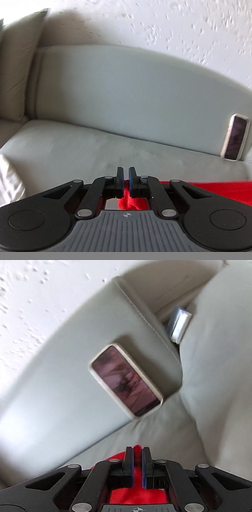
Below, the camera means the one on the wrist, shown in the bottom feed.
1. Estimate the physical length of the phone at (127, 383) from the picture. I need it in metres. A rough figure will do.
Taking its longest dimension, the phone at (127, 383) measures about 0.16 m.
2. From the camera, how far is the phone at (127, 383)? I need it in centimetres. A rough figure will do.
The estimated depth of the phone at (127, 383) from the camera is 36 cm.
